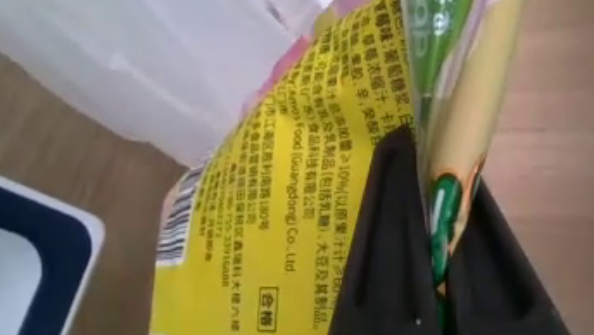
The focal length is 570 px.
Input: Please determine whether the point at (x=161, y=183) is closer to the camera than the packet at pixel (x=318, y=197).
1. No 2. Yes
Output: 1
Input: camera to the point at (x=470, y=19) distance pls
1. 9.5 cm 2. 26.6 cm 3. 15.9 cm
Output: 1
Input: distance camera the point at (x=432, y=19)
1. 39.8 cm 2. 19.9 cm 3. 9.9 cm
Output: 3
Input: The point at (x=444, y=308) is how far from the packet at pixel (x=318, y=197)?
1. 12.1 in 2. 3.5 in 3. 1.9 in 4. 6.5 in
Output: 3
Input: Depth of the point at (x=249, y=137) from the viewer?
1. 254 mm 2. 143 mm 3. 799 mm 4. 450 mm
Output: 2
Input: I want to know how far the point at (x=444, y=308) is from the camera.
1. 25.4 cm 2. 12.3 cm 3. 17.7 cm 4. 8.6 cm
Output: 4
